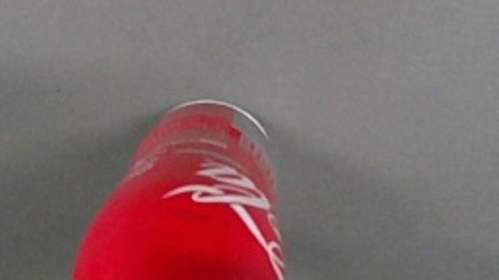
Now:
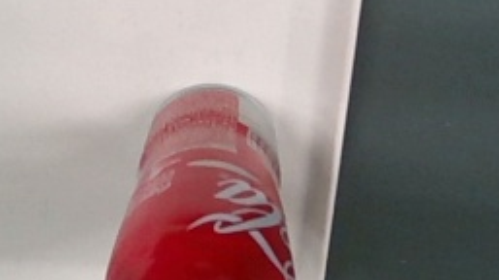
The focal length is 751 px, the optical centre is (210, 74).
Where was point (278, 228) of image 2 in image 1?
moved
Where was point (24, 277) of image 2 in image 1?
out of view
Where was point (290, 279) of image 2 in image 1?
moved
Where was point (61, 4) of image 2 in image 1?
out of view
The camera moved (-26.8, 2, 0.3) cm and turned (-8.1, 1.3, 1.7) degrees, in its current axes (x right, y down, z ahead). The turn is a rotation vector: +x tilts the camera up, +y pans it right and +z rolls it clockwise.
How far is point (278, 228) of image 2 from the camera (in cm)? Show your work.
In image 1: it moved, so can't triangulate
Depth ≈ 19.8 cm
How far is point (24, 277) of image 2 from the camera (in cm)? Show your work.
In image 1: out of view, so can't triangulate
Depth ≈ 32.0 cm
